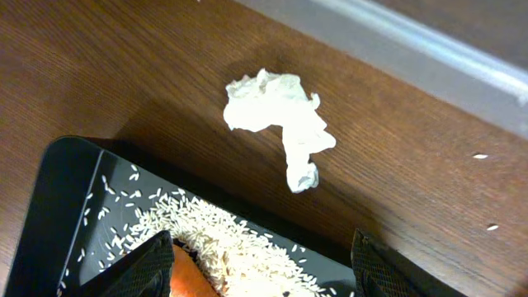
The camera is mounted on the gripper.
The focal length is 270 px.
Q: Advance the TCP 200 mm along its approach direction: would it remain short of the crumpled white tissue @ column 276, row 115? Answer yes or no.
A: no
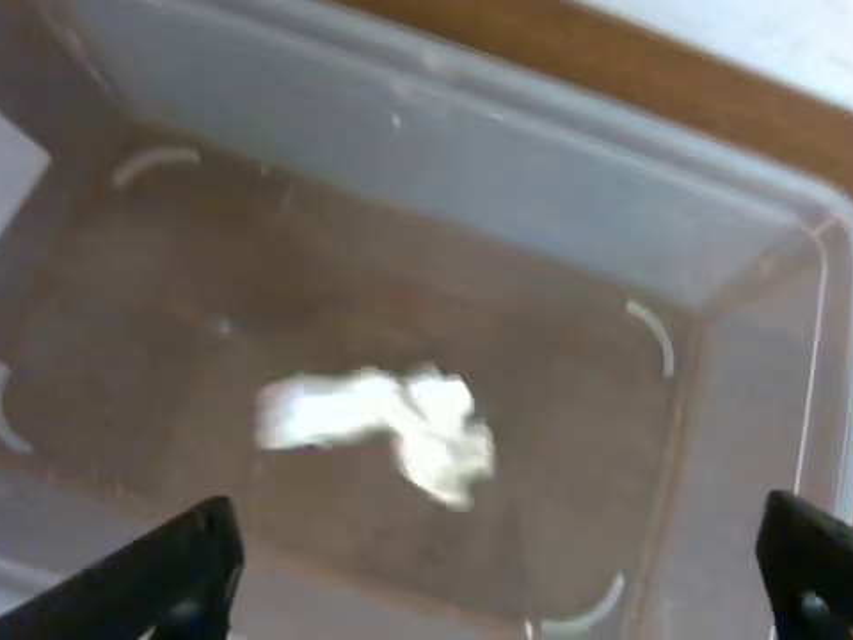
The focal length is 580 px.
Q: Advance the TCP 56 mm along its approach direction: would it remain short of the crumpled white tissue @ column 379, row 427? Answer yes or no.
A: yes
